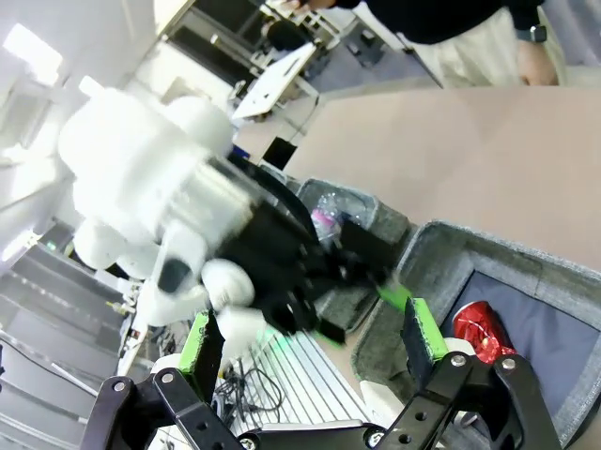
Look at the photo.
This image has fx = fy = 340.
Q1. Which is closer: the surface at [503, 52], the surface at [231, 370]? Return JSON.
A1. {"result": "surface at [503, 52]"}

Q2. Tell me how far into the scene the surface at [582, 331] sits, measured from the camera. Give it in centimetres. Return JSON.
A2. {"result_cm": 25.3}

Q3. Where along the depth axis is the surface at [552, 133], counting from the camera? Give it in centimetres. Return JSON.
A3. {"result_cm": 37.9}

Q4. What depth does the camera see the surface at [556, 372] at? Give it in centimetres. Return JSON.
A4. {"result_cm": 26.0}

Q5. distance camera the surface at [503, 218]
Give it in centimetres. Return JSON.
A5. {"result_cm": 43.0}

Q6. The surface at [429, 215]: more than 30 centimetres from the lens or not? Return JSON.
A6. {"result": true}

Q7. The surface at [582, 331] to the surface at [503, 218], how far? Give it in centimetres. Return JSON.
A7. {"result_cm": 21.6}

